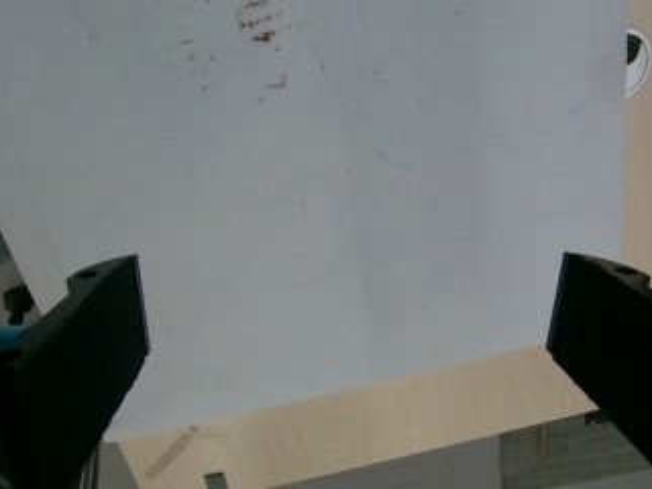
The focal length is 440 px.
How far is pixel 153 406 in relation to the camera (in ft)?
1.324

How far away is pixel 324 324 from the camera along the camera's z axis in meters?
0.395

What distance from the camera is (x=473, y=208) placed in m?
0.376

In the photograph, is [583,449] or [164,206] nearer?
[164,206]

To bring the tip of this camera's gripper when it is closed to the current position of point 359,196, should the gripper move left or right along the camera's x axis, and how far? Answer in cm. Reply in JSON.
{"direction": "right", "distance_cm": 2.5}

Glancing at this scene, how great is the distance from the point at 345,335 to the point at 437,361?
96 millimetres

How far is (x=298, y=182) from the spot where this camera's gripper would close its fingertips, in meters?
0.242

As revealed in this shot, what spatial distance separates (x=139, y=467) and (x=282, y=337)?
0.733 feet

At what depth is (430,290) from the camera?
0.397 metres

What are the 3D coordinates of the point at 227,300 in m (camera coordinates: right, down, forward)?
(-0.085, 0.048, 0.374)

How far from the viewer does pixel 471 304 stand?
1.340 ft

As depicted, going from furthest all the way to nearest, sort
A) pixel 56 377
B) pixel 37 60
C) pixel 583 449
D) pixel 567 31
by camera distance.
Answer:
pixel 583 449, pixel 567 31, pixel 37 60, pixel 56 377

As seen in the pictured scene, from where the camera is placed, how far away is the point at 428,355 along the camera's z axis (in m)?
0.422

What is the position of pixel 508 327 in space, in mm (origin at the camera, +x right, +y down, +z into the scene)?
(169, 77, 423)

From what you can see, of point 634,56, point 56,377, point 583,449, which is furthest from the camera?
point 583,449

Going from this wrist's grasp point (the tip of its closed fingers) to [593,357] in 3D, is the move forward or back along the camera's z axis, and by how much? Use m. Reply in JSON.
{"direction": "back", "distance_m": 0.020}

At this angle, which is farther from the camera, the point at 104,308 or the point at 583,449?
the point at 583,449

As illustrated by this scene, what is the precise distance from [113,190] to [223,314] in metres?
0.135

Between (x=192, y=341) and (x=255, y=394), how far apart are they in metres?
0.081

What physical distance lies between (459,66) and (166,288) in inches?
11.37

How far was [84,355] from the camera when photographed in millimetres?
75

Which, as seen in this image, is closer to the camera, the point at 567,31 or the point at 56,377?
the point at 56,377

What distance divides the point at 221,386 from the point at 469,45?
350mm

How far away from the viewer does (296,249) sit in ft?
1.200

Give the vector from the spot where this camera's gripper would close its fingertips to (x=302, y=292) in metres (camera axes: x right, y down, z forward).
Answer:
(-0.022, 0.035, 0.268)

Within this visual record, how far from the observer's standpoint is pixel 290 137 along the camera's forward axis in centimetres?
33.4

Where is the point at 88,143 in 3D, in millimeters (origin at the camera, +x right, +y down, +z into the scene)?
(-176, -75, 316)
